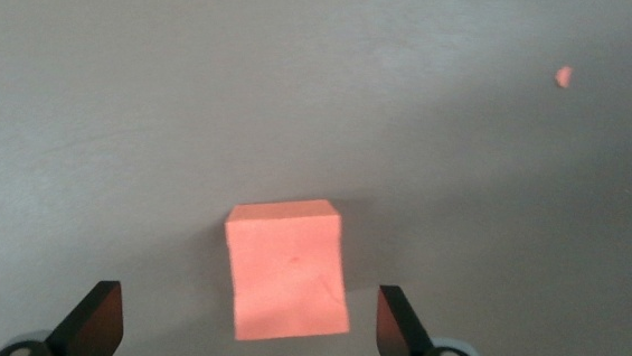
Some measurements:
In reach or out of reach: with a 600 millimeters straight-line reach from the fingertips, is the tiny orange crumb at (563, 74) within reach?
[1] Yes
[2] No
1
Going by the photo, to move the tiny orange crumb to where the orange block at (285, 244) is, would you go right or left?
[1] right
[2] left
2
vertically in the picture, does the tiny orange crumb go down or up to reach the orange block at (285, 244)?
[1] down
[2] up
1
